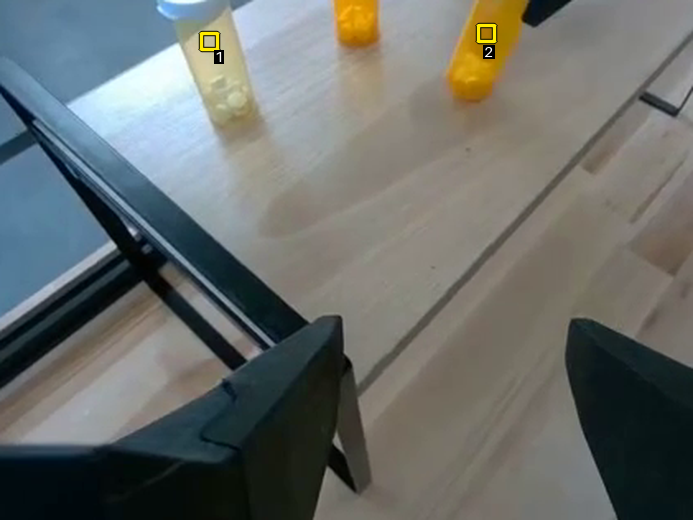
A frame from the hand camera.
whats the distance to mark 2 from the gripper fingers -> Approximately 16.1 cm
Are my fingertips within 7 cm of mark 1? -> No
